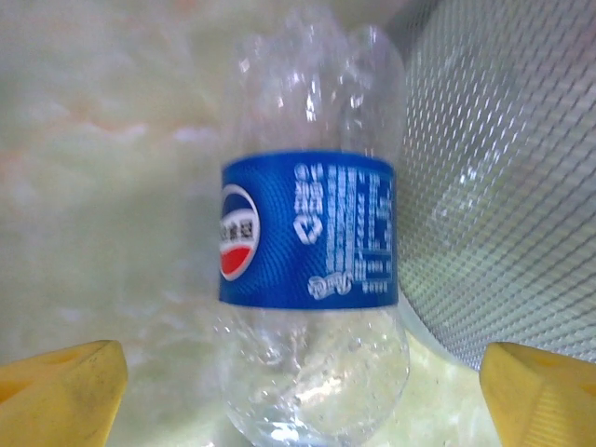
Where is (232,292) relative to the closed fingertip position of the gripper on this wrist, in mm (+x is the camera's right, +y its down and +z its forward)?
(-19, -10, 7)

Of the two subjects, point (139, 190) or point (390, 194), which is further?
point (139, 190)

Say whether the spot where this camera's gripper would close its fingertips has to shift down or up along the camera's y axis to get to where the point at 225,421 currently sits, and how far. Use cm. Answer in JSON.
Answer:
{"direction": "down", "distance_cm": 4.0}

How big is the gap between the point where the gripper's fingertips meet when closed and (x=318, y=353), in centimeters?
0.6

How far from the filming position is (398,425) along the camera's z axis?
160 millimetres

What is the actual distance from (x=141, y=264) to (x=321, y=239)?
0.068 m

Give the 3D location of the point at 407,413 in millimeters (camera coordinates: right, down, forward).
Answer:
(49, 86, 164)

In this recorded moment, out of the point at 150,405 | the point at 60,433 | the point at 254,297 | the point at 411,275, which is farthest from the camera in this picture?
the point at 411,275

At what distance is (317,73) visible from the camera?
11.1 cm

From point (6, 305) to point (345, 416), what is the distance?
10.3cm

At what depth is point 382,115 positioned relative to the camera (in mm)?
116

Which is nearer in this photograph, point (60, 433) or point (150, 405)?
point (60, 433)

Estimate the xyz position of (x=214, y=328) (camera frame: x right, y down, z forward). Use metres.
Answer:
(-0.030, 0.038, 0.133)

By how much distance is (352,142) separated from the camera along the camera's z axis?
4.23 inches

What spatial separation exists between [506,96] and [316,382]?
0.100 meters

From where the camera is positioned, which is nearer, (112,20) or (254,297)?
(254,297)

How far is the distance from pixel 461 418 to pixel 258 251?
0.150m

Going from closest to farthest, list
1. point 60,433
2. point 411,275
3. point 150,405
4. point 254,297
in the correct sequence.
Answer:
point 60,433, point 254,297, point 150,405, point 411,275

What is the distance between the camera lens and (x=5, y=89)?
0.115 m

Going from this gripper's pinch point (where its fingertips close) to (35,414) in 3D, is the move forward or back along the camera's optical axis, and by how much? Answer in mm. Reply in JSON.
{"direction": "back", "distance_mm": 31}

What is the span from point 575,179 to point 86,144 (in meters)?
0.151

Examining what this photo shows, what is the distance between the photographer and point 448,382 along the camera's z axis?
178 millimetres

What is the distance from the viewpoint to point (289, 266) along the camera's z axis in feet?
0.310

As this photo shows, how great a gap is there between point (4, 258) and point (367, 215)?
107 mm

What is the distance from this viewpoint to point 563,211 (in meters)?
0.104

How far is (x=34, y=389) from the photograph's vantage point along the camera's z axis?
0.066m

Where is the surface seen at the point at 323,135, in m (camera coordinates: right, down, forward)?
(0.007, -0.025, 0.106)
